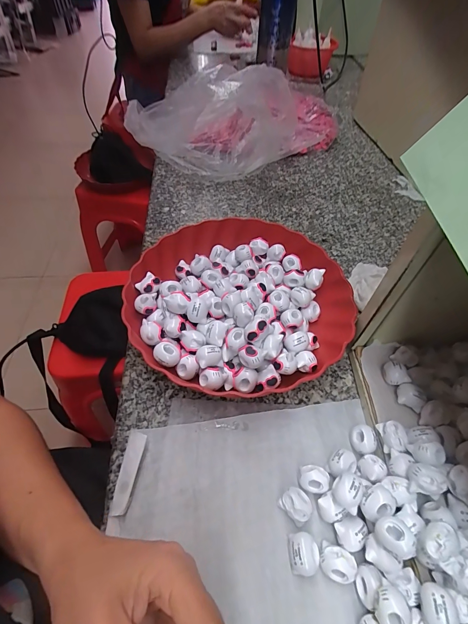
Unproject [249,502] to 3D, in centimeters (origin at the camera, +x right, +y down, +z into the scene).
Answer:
(1.3, 15.8, 25.7)

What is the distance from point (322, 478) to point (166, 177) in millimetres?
566

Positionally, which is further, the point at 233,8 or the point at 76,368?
the point at 233,8

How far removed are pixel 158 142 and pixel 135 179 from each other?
54.4cm

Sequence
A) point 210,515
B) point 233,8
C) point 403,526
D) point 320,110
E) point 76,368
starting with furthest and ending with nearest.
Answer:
point 233,8
point 320,110
point 76,368
point 210,515
point 403,526

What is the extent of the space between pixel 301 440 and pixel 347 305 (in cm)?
15.6

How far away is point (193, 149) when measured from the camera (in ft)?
2.065

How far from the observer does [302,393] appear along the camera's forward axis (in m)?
0.324

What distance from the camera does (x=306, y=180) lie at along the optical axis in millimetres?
625

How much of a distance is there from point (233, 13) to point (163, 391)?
197.0 centimetres

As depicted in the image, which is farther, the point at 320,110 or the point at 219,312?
the point at 320,110

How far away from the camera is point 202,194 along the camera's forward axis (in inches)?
22.30

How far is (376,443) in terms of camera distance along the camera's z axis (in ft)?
0.918

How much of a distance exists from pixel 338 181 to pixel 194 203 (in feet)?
0.982

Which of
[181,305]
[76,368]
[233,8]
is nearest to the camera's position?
[181,305]

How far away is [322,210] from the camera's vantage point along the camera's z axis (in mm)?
550

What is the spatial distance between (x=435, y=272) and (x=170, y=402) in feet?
0.863

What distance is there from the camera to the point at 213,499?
257 millimetres

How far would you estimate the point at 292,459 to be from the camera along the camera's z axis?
28.2cm

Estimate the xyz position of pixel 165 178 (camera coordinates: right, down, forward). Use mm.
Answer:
(-134, -258, 602)

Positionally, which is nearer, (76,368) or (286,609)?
(286,609)

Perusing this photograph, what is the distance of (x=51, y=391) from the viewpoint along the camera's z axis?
748 millimetres

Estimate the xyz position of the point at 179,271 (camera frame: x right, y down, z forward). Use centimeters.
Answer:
(-7.1, -5.2, 40.1)
